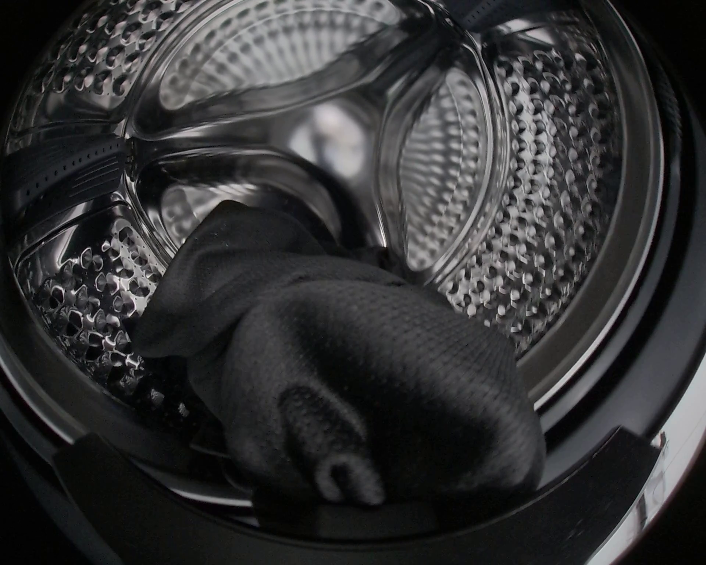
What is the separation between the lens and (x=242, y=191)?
0.537 ft

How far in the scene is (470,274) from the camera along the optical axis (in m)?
0.25

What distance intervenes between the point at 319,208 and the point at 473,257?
0.23 m

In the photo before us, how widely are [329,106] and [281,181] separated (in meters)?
0.08

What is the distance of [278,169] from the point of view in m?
0.16

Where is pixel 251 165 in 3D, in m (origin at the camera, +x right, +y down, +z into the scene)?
(-0.095, -0.110, 0.151)

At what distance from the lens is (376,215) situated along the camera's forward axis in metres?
0.20

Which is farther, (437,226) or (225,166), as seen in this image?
(437,226)

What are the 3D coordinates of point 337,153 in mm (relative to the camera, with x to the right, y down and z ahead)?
(-14, -117, 154)

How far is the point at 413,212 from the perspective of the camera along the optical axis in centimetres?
22.8

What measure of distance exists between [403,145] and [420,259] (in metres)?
0.17

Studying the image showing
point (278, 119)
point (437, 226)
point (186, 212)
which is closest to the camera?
point (278, 119)

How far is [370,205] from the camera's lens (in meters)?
0.19

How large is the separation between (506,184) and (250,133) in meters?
0.32

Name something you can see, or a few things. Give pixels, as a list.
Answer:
- black garment (353, 353)

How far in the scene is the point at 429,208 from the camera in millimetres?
237

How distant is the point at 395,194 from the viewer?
194 millimetres

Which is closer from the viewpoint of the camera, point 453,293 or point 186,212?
point 186,212
